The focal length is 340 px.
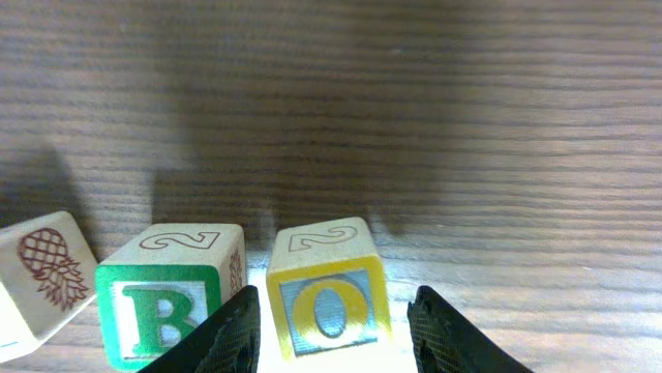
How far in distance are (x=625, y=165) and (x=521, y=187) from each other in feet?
0.12

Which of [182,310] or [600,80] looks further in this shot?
[600,80]

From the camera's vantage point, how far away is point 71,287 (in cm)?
9.9

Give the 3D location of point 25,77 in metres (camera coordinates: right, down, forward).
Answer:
(-0.090, -0.032, 0.097)

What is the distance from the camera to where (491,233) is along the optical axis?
0.12m

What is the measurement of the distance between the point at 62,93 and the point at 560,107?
6.07 inches

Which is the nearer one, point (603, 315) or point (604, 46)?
point (604, 46)

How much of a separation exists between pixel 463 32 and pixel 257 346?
109 millimetres

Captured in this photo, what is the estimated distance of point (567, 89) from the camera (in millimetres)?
107

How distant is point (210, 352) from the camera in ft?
0.20

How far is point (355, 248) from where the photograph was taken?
0.09 meters

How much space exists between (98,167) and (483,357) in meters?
0.12

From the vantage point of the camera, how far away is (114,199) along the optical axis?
107mm

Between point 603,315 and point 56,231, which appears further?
point 603,315

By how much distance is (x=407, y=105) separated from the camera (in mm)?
105

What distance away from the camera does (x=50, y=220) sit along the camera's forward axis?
0.328 feet

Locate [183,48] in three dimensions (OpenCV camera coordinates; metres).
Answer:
(-0.044, -0.041, 0.098)

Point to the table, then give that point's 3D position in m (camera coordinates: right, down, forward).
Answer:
[415, 124], at (0.026, -0.020, 0.107)
